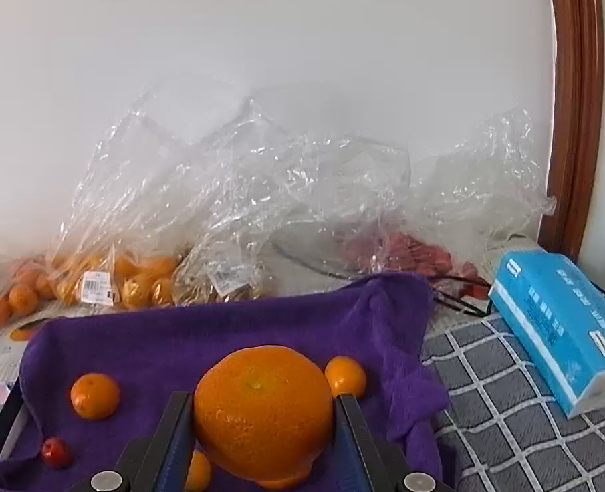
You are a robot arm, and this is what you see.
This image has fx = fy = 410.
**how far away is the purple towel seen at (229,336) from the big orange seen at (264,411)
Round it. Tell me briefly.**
11 inches or so.

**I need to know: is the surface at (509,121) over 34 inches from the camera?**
no

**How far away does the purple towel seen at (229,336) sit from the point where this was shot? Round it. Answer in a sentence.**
That's 14 inches.

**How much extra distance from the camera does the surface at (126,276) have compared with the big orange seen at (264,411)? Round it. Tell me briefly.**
13 inches, approximately.

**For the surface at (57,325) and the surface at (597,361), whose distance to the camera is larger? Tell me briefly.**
the surface at (57,325)

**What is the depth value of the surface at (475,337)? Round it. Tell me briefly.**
Roughly 13 inches from the viewpoint.

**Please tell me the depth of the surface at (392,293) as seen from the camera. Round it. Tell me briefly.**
15 inches, roughly.

